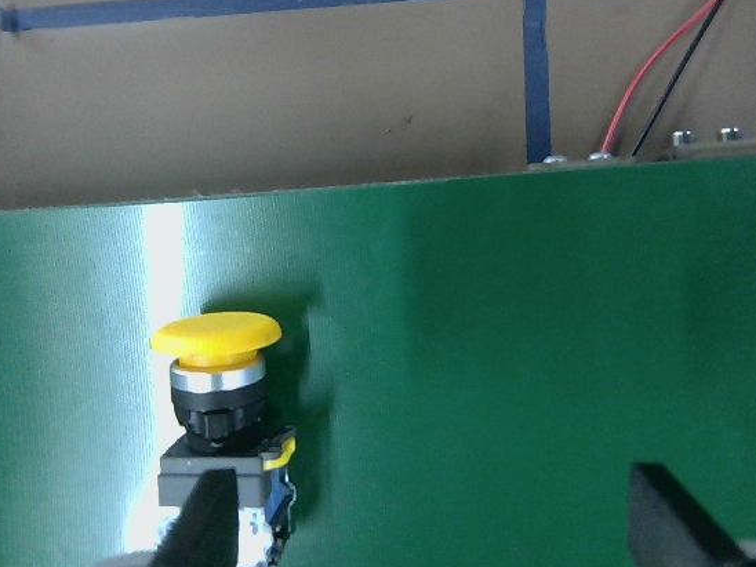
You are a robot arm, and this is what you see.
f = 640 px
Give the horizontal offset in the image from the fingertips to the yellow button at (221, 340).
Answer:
6.1 centimeters to the left.
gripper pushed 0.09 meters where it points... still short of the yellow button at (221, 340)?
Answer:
No.
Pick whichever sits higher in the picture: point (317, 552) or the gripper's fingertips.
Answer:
The gripper's fingertips.
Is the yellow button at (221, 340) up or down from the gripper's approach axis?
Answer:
Up.
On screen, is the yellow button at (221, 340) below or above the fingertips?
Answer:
Above.
